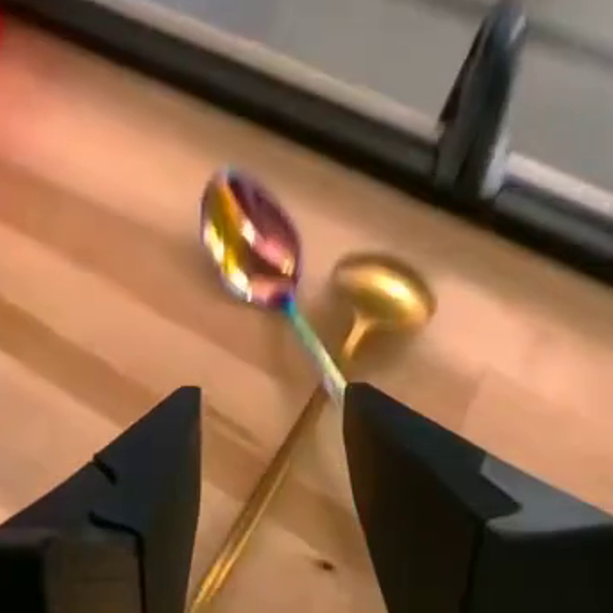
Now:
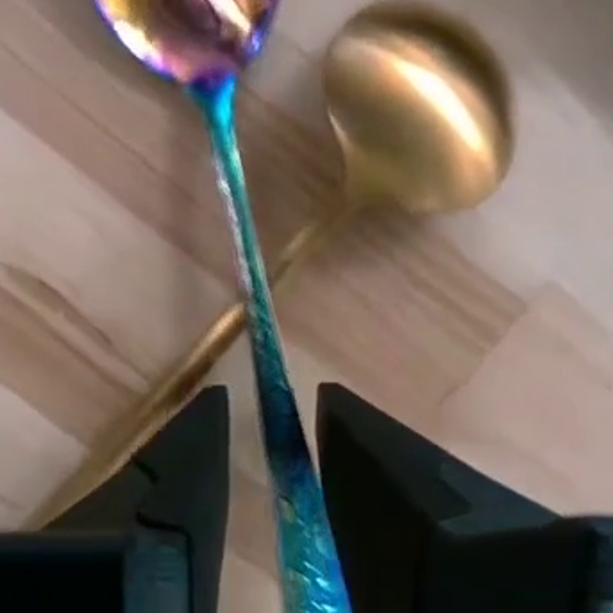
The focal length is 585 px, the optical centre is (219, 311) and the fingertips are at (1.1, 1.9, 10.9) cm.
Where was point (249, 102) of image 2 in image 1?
[301, 304]
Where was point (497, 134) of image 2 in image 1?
[424, 297]
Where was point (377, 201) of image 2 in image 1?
[376, 336]
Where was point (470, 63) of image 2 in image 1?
[400, 271]
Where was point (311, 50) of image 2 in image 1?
[325, 278]
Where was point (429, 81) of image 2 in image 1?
[382, 278]
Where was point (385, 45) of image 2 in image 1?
[356, 269]
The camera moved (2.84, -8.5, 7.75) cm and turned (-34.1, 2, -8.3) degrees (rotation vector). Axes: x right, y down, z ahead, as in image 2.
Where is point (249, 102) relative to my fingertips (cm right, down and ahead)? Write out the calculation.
In image 1: (301, 304)
Lens distortion: small
With the camera's turn undone = (301, 304) rotated by (34.1, -2, 8.3) degrees = (324, -78)
Disparity in y = -78 - 102 = -180 px
Pixels from centre = -78 - 311 = -389 px
Depth = (focal length × move down - pixels from centre × move ahead) / disparity = (585 × (-8.5) - (-389) × 7.75) / (-180) = (-4972.5 - (-3014.75)) / (-180) = -1957.75 / (-180) = 10.9 cm
Right of the camera = (x - centre x) × depth / focal length = (249 - 219) × 10.9 / 585 = 0.6 cm
Down from the camera = (y - centre y) × depth / focal length = (102 - 311) × 10.9 / 585 = -3.9 cm
Offset = (right, down, depth) - fingertips = (0.6, -3.9, 10.9) - (1.1, 1.9, 10.9) = (-0.5, -5.8, 0.0) cm
Between the fingers? no
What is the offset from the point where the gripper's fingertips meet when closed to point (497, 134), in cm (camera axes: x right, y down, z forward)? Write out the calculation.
In image 1: (424, 297)
Lens distortion: small
With the camera's turn undone = (424, 297) rotated by (34.1, -2, 8.3) degrees = (469, -62)
Disparity in y = -62 - 134 = -196 px
Pixels from centre = -62 - 311 = -373 px
Depth = (focal length × move down - pixels from centre × move ahead) / disparity = (585 × (-8.5) - (-373) × 7.75) / (-196) = (-4972.5 - (-2890.75)) / (-196) = -2081.75 / (-196) = 10.6 cm
Right of the camera = (x - centre x) × depth / focal length = (497 - 219) × 10.6 / 585 = 5.0 cm
Down from the camera = (y - centre y) × depth / focal length = (134 - 311) × 10.6 / 585 = -3.2 cm
Offset = (right, down, depth) - fingertips = (5.0, -3.2, 10.6) - (1.1, 1.9, 10.9) = (3.9, -5.1, -0.3) cm
Between the fingers? no
